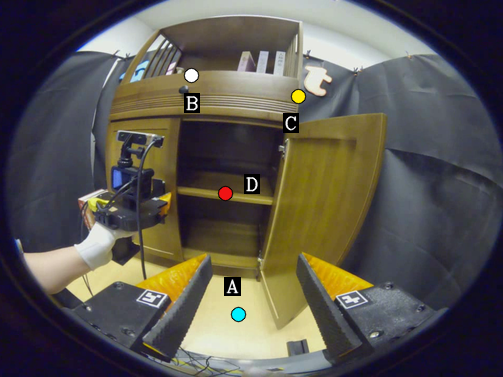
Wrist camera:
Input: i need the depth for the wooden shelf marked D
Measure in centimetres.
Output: 46.5
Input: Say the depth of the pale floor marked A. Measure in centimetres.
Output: 38.8
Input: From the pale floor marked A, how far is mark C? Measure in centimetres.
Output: 74.2
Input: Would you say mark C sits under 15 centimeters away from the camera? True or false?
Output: False
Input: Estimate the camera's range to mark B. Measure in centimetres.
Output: 32.5
